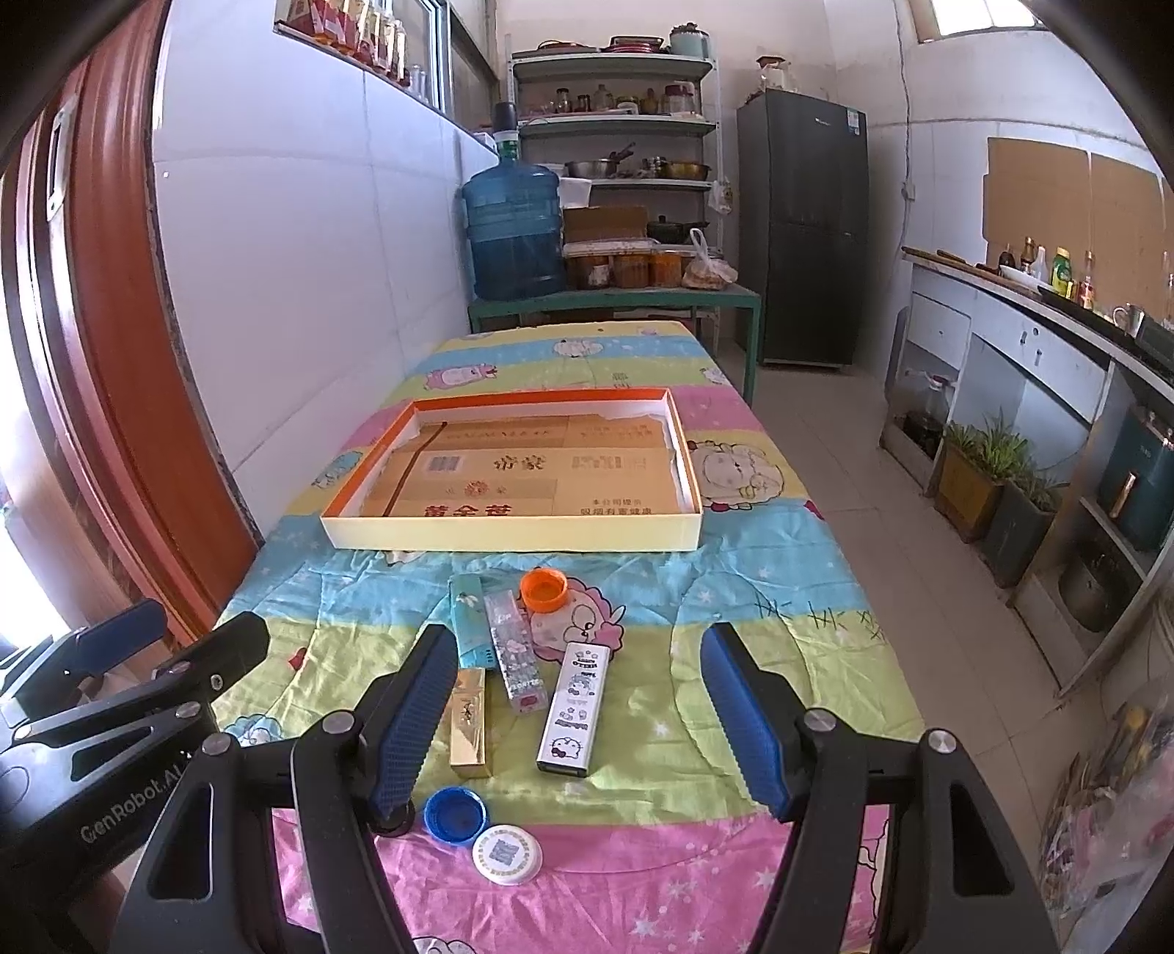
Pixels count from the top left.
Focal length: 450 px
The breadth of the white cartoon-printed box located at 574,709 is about 2.6 cm.
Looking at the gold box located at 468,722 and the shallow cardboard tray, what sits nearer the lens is the gold box.
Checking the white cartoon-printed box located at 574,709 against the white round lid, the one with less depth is the white round lid.
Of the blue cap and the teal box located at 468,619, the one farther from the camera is the teal box.
